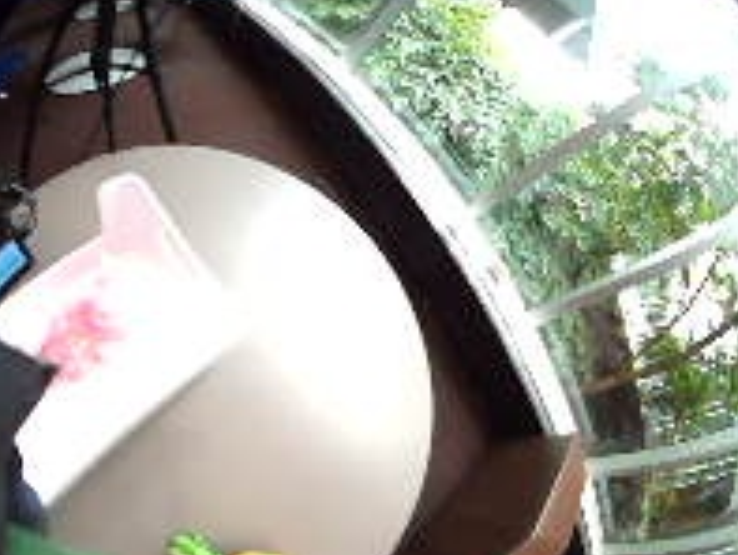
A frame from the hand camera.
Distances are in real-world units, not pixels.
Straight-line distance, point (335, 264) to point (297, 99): 63 inches.
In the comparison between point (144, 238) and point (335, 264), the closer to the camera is point (144, 238).
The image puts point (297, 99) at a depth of 65 inches.
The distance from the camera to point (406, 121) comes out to 64 inches.
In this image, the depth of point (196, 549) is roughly 8 inches.
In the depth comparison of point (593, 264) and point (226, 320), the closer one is point (226, 320).
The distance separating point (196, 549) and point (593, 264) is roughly 68 inches.
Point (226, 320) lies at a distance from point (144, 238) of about 8 inches.
